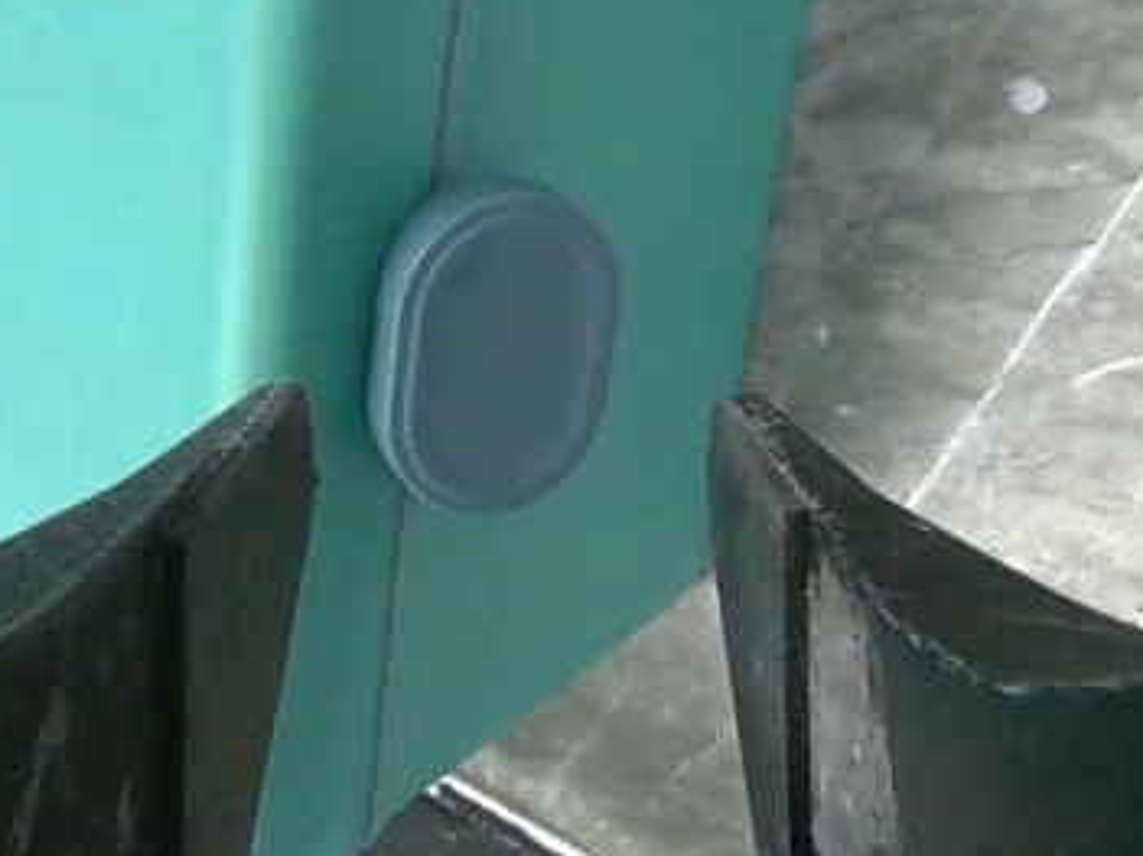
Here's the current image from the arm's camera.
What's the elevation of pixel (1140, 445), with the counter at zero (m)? 0.000 m
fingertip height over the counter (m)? 0.147 m
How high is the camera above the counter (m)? 0.263 m
